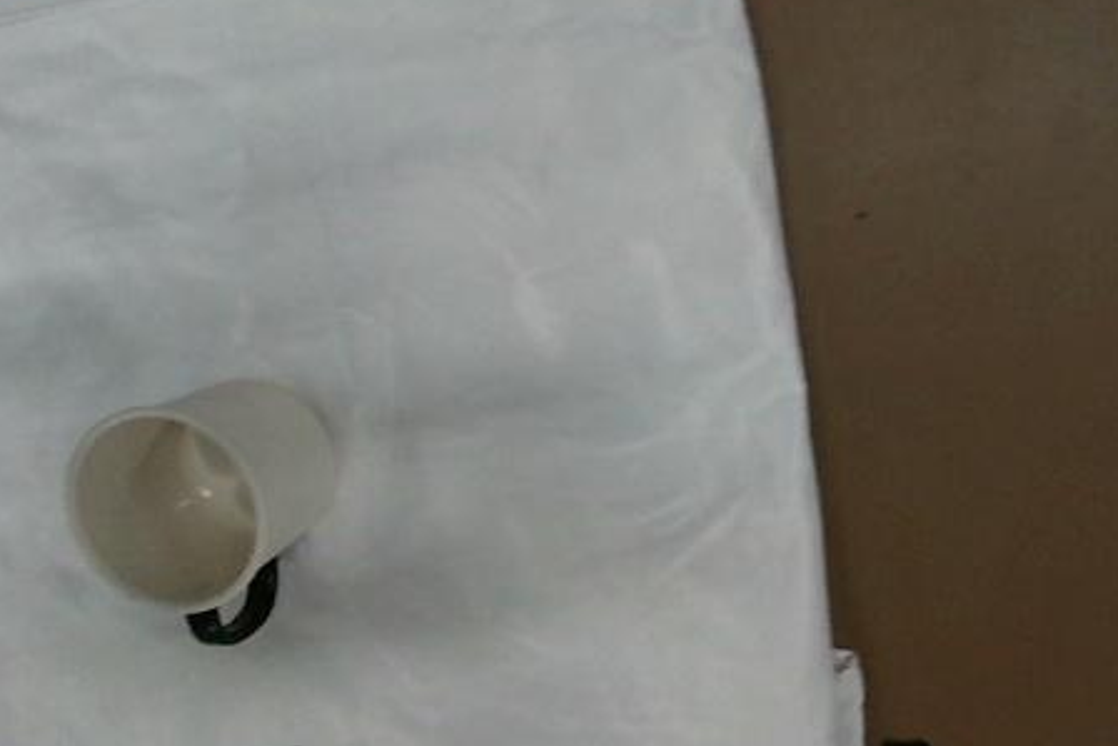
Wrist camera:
how far between the cloth at x=482, y=183 and the mug at x=193, y=495
=> About 219 millimetres.
Could you estimate how far the mug at x=193, y=495 is from the camera?
=> About 496 millimetres.
I need the width of the mug at x=193, y=495.
=> About 102 millimetres.
